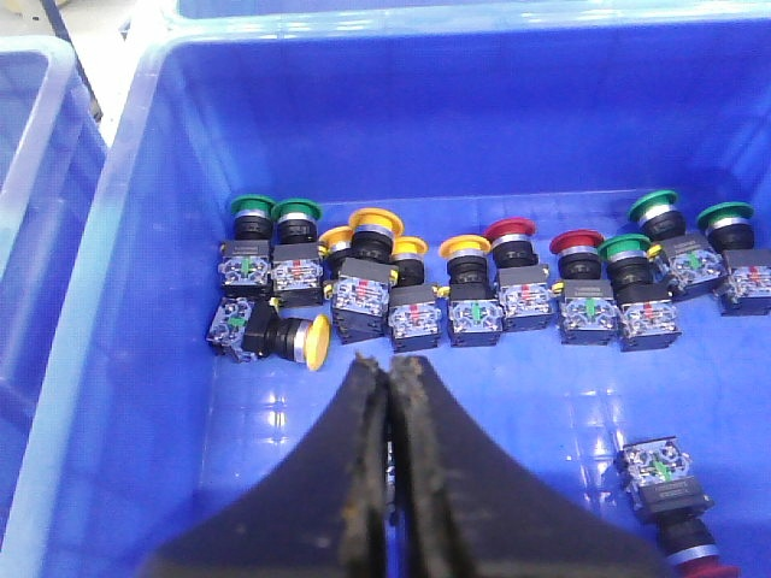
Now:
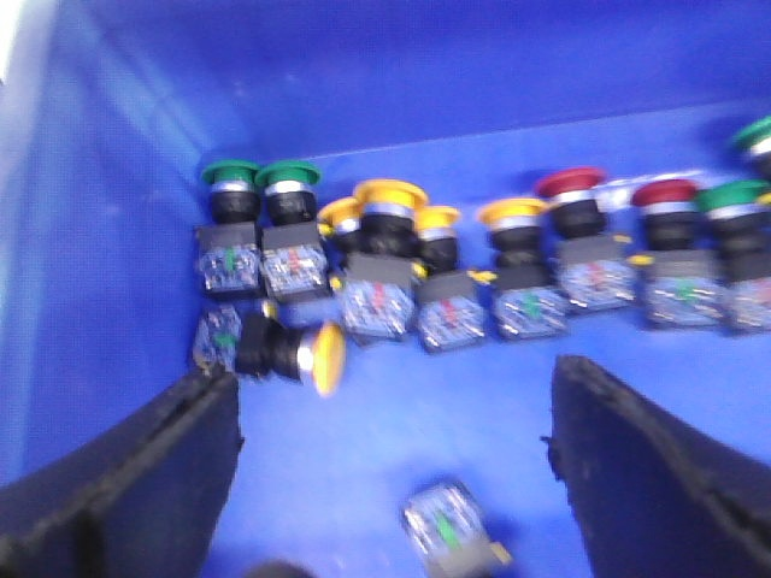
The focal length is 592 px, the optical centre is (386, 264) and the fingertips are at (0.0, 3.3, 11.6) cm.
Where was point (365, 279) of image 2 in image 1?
[354, 276]
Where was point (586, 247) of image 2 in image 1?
[519, 273]
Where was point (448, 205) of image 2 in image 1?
[418, 237]
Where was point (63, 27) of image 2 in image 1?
[164, 74]
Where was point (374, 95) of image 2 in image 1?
[369, 154]
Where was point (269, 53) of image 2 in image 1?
[299, 113]
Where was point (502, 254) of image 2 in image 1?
[457, 276]
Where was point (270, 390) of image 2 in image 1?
[268, 366]
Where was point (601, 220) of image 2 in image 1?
[530, 257]
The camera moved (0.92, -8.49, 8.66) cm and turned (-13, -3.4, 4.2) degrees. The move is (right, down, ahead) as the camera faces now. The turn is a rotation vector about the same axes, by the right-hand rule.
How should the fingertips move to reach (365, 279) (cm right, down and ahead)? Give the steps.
Match in image 1: (354, 276)
Lens distortion: small
Without the rotation = (354, 276) rotated by (13, 3.4, -4.2) degrees = (385, 141)
Shift in y = 141 - 279 = -138 px
Pixels from centre = 141 - 264 = -123 px
Depth = (focal length · move down - pixels from centre · move ahead) / shift = (592 · (-8.49) - (-123) · 8.66) / (-138) = (-5026.08 - (-1065.18)) / (-138) = -3960.9 / (-138) = 28.7 cm
Right of the camera = (x - centre x) · depth / focal length = (365 - 386) · 28.7 / 592 = -1.0 cm
Down from the camera = (y - centre y) · depth / focal length = (279 - 264) · 28.7 / 592 = 0.7 cm
Offset = (right, down, depth) - fingertips = (-1.0, 0.7, 28.7) - (0.0, 3.3, 11.6) = (-1.0, -2.6, 17.1) cm
Would closing now pinch that exact spot? no
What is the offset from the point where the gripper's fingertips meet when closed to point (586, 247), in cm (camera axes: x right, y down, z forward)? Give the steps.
Match in image 1: (519, 273)
Lens distortion: small
Without the rotation = (519, 273) rotated by (13, 3.4, -4.2) degrees = (556, 124)
Shift in y = 124 - 247 = -123 px
Pixels from centre = 124 - 264 = -140 px
Depth = (focal length · move down - pixels from centre · move ahead) / shift = (592 · (-8.49) - (-140) · 8.66) / (-123) = (-5026.08 - (-1212.4)) / (-123) = -3813.68 / (-123) = 31.0 cm
Right of the camera = (x - centre x) · depth / focal length = (586 - 386) · 31.0 / 592 = 10.5 cm
Down from the camera = (y - centre y) · depth / focal length = (247 - 264) · 31.0 / 592 = -0.9 cm
Offset = (right, down, depth) - fingertips = (10.5, -0.9, 31.0) - (0.0, 3.3, 11.6) = (10.5, -4.2, 19.4) cm
Would closing now pinch that exact spot? no
